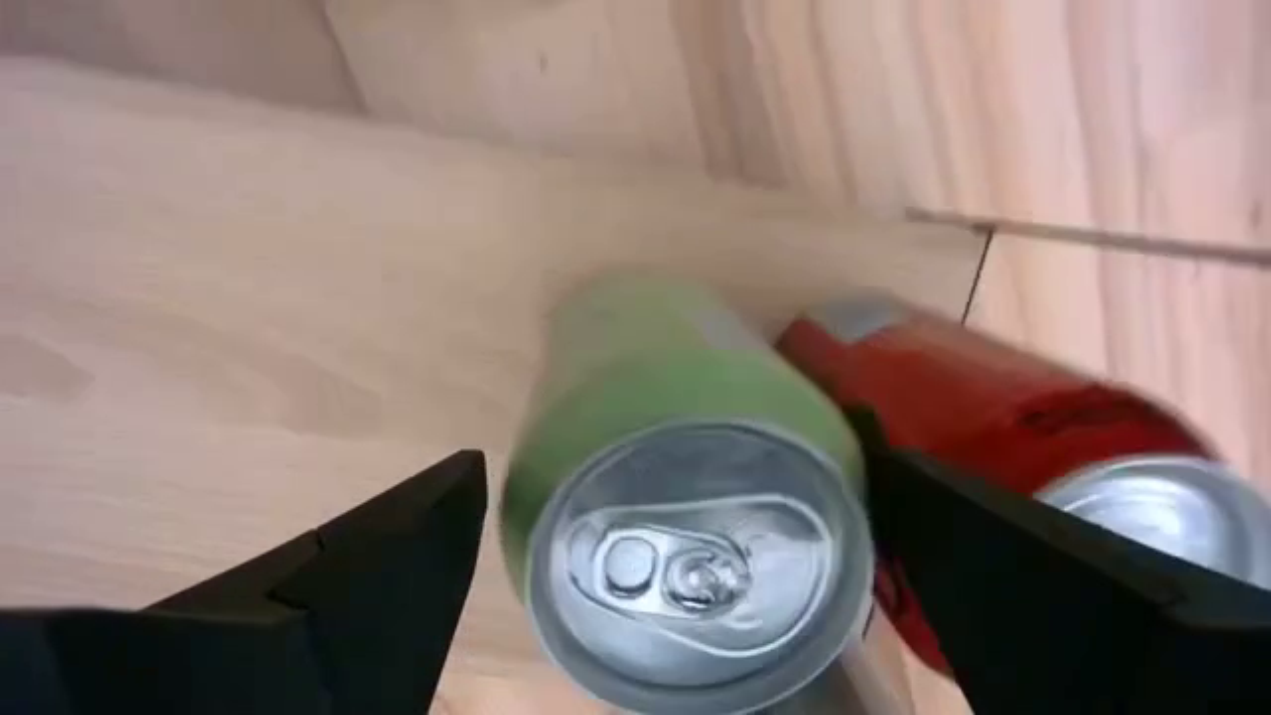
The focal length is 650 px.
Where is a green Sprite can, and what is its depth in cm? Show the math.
Location: (690, 549)
Edge pixels: (505, 494), (862, 494)
Size in pixels = 862 − 505 = 357 px
True size ≈ 5.8 cm
Depth = focal length × true size ÷ size in pixels = 650 × 5.8 ÷ 357 = 10.6 cm
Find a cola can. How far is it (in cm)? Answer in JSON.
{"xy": [1039, 428], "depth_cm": 11.8}
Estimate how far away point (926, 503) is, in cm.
9.2
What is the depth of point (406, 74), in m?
0.239
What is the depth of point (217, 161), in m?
0.200
